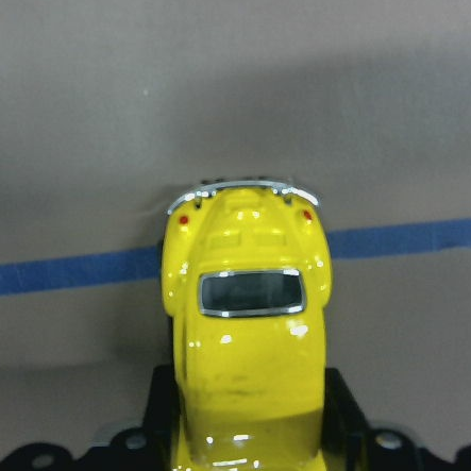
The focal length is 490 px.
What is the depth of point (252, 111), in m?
0.143
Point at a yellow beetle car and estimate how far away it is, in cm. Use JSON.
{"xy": [248, 263], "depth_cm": 13.0}
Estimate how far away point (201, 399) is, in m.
0.128
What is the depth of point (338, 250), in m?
0.157
